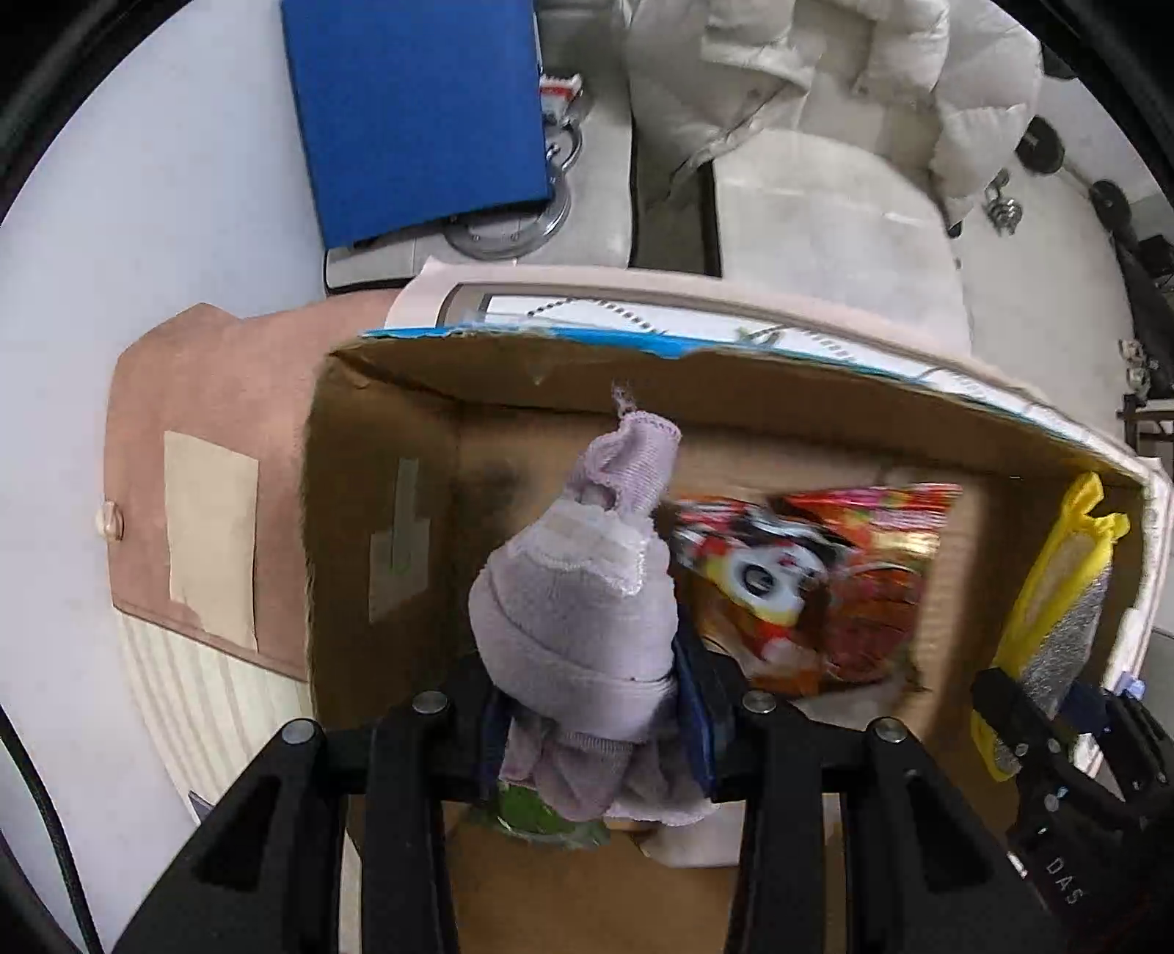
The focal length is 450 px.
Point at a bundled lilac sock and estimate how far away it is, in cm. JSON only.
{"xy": [579, 609], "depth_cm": 8.0}
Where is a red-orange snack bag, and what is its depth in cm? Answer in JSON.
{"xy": [814, 572], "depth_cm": 14.8}
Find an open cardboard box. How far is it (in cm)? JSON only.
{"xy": [381, 454], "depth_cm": 12.8}
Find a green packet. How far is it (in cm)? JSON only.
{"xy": [536, 815], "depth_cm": 16.5}
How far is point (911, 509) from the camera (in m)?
0.158
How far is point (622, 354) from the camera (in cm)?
9.1
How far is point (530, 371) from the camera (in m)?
0.115
